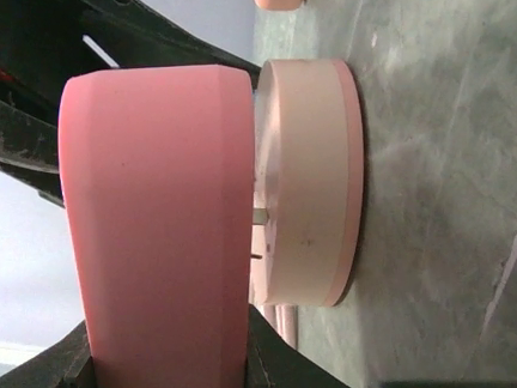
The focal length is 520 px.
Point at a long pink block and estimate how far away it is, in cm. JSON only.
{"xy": [157, 122], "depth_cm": 7.9}
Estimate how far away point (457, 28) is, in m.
0.112
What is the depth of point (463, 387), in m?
0.034
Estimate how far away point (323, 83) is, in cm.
18.6
